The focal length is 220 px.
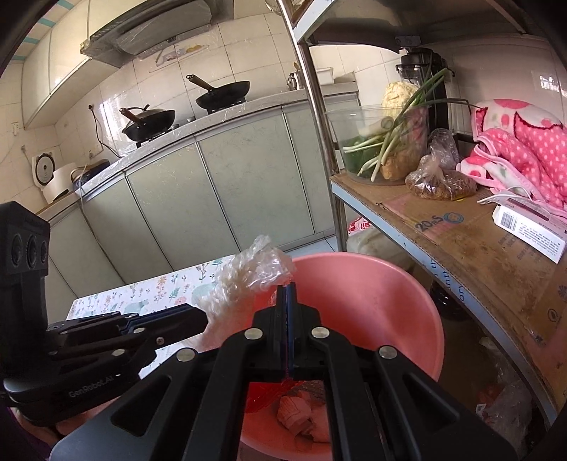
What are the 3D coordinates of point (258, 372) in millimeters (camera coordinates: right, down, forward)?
(-9, 49, 66)

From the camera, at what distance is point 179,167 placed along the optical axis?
873mm

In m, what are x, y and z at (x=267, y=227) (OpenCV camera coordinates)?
(-0.085, -0.032, 1.097)

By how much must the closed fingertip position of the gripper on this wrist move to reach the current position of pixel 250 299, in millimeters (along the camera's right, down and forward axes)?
(-24, 7, 13)

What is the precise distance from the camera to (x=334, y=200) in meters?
0.57

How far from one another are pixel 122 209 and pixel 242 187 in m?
0.65

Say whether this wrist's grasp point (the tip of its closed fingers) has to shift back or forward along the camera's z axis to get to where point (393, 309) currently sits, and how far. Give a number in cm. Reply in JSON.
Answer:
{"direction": "forward", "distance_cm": 9.7}

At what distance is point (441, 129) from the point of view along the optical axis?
1.085ft

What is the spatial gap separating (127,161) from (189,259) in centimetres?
60.6

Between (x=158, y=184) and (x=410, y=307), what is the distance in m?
1.04

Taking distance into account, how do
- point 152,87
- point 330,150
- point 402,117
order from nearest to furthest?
1. point 402,117
2. point 330,150
3. point 152,87

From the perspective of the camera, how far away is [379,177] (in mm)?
387

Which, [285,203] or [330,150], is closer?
[330,150]

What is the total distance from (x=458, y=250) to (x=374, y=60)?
0.85 m

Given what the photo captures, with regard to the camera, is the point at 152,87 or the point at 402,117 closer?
the point at 402,117

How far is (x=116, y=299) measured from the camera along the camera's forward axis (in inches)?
13.95

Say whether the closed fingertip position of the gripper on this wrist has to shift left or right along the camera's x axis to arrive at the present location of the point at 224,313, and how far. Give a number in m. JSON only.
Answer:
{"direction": "left", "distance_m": 0.043}

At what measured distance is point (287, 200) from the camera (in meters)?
1.05

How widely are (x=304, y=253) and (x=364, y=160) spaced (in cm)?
79.8

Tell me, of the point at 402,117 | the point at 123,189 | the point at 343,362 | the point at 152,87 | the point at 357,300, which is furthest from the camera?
the point at 152,87

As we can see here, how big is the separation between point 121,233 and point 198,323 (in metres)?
1.14

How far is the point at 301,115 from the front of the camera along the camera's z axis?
870 mm

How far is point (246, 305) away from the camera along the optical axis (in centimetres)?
14.3

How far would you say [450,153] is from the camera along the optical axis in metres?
0.32

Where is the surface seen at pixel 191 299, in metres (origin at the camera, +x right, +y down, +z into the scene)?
(-0.148, 0.105, 0.316)

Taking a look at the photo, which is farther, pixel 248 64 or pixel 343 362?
pixel 248 64

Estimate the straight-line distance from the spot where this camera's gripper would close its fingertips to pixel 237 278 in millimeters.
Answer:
38
